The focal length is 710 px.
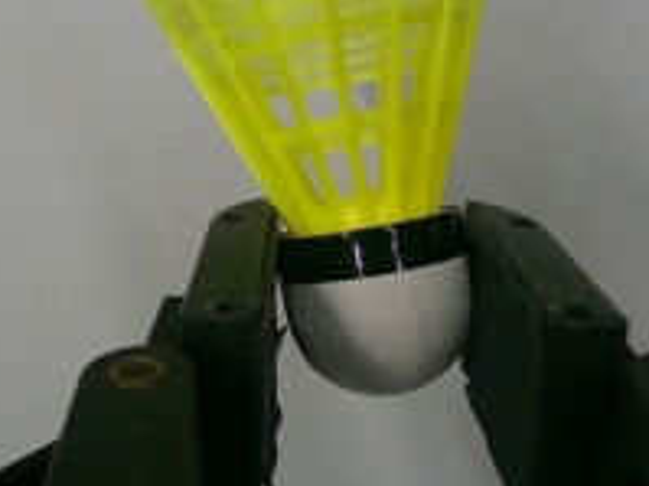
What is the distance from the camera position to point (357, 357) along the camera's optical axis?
0.085 m

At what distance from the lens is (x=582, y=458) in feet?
0.249

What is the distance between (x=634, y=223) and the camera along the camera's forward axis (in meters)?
0.184

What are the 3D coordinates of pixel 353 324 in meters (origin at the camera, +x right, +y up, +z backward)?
(0.003, -0.009, -0.083)

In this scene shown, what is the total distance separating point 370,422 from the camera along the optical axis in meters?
0.173

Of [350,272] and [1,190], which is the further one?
[1,190]

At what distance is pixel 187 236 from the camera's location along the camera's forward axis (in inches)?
7.21

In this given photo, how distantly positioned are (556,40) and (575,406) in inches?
5.78

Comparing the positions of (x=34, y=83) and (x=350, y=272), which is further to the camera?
(x=34, y=83)

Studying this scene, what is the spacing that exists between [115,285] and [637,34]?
157 mm

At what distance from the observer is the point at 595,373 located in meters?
0.073

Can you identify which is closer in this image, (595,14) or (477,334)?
(477,334)

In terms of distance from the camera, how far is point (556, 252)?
0.293 feet

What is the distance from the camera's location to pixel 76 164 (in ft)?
0.617

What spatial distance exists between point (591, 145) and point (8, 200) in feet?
0.513

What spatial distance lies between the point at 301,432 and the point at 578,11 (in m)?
0.137

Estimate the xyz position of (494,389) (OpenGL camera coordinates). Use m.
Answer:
(0.020, -0.017, -0.086)

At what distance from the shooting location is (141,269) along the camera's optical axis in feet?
0.596

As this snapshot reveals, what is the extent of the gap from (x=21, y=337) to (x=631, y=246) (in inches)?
6.16

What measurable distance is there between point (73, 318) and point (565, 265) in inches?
5.22

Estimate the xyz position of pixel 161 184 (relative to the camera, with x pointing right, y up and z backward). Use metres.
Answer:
(-0.044, 0.016, -0.186)
